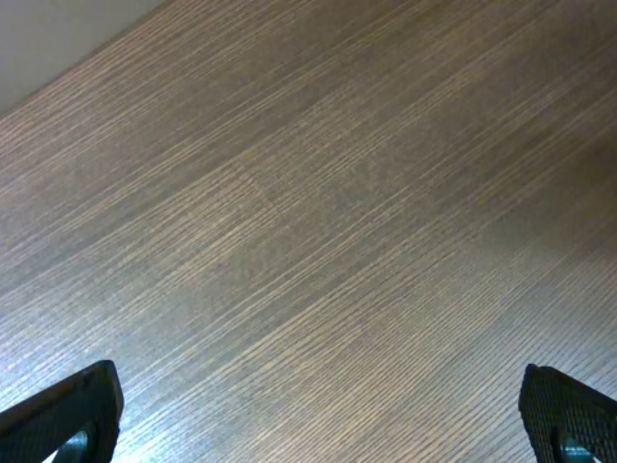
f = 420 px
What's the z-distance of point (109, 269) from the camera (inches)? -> 11.6
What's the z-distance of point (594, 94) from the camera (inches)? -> 11.6
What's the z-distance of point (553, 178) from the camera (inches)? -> 11.3
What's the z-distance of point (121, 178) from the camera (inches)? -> 12.1
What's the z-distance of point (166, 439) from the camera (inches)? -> 10.8
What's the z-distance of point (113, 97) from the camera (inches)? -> 12.5
